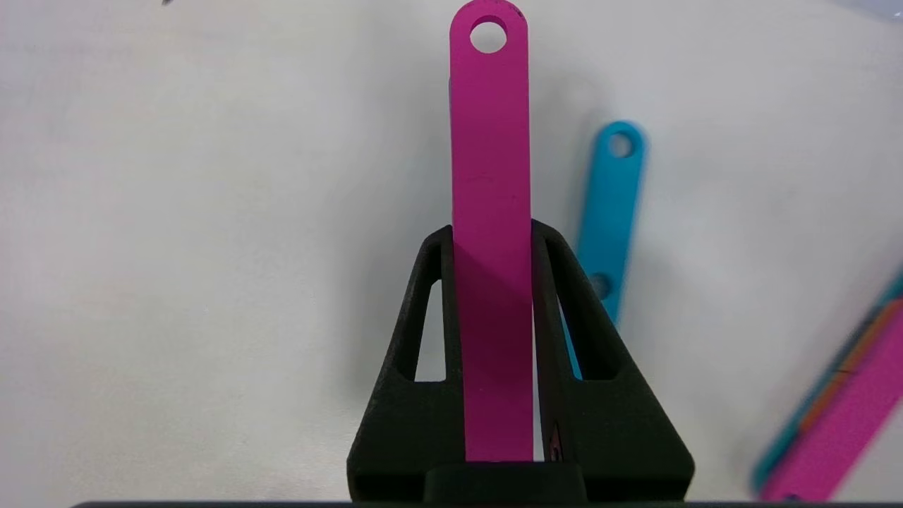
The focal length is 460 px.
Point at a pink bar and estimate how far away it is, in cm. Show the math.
Location: (489, 211)
Endpoints: (452, 231), (531, 230)
Apparent span = √((531 − 452)² + (231 − 230)²) = 79 px
Real span ≈ 2.1 cm
Depth = focal length × real span ÷ apparent span = 460 × 2.1 ÷ 79 = 12.2 cm
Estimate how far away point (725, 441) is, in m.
0.174
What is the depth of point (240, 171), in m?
0.162
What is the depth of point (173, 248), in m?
0.158
